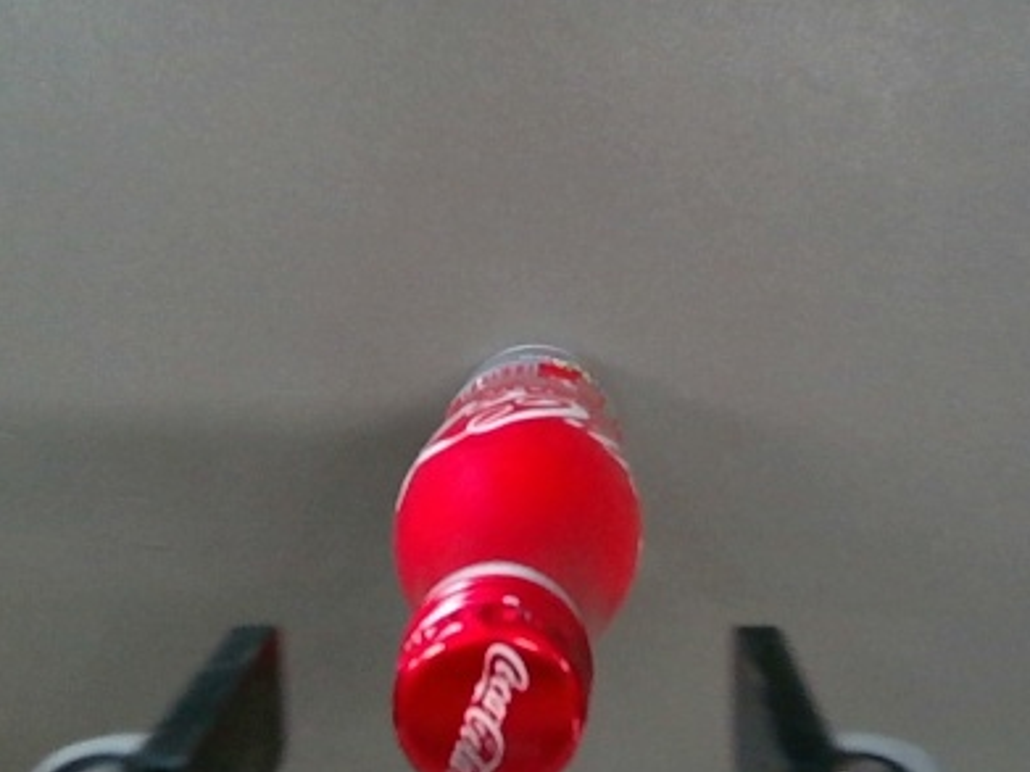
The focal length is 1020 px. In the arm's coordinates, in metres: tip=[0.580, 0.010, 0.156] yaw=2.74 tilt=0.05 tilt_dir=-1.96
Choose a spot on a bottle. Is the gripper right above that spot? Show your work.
Bottle: at (520, 504)
Spot straight below the gripper: (493, 663)
Gap right in the image ≈ 0.003 m
Gap up in the image ≈ 0.015 m
Image right, in the arm's axes = (cos(yaw), sin(yaw)) = (cos(2.74), sin(2.74)) = (-0.920, 0.391)
Image up, in the arm's axes = (-sin(yaw), cos(yaw)) = (-0.391, -0.920)
Move = gap right × image right + gap up × image up = 0.003 × (-0.920, 0.391) + 0.015 × (-0.391, -0.920) = (-0.009, -0.013) m
New position = tip + move = (0.580, 0.010) + (-0.009, -0.013) = (0.571, -0.003) m
Distance to move = √((-0.009)² + (-0.013)²) = 0.016 m
Lined up (within 0.02 m)? 0.016 < 0.02, so yes
